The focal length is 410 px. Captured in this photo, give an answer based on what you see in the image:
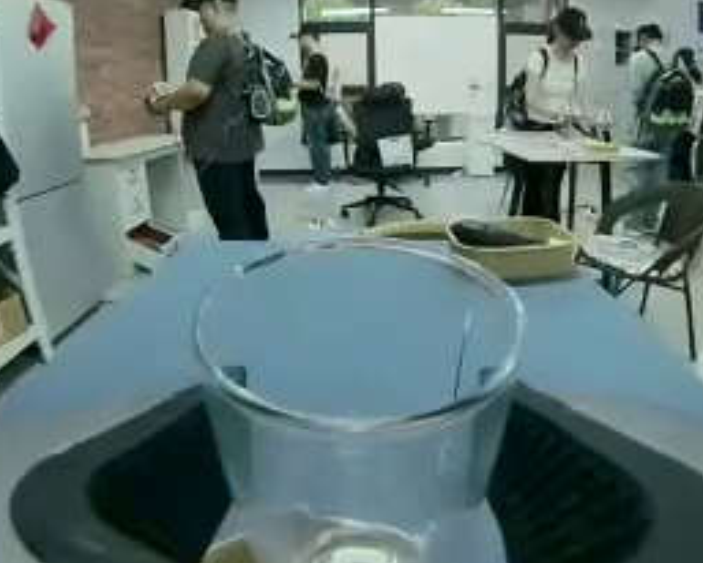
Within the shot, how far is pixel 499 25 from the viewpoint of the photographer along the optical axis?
4.201m

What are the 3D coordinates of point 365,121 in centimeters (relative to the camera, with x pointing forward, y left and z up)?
(339.5, -11.8, 137.8)

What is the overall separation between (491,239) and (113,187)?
2.347 metres

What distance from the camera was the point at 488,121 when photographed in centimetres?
457.7

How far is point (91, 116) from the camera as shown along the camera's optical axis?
8.534ft

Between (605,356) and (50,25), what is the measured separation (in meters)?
2.174

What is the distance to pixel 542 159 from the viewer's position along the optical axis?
1671 millimetres

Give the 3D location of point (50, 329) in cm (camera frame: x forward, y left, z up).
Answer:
(166.8, 133.3, -27.3)

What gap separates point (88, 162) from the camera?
2.152 meters

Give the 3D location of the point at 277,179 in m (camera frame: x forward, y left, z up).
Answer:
(4.752, 0.885, 1.190)

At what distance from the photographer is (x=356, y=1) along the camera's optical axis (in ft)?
13.566

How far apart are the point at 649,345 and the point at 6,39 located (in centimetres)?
205.1

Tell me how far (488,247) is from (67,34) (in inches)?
80.82

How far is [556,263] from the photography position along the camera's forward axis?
51.5 cm

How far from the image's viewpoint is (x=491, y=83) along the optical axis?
4.551 meters

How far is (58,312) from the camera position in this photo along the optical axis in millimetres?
1721

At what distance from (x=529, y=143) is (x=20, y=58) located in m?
2.441
